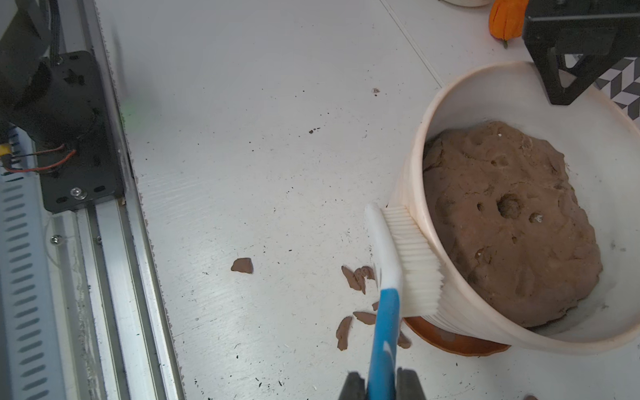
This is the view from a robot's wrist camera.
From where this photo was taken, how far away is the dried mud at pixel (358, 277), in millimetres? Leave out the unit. 313
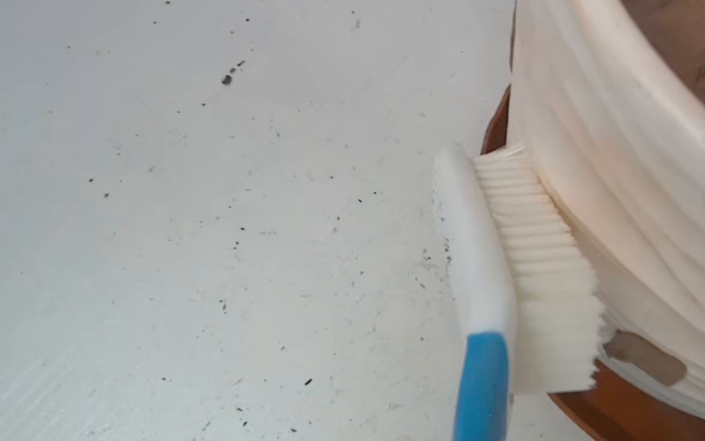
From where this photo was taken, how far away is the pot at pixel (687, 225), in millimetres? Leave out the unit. 95
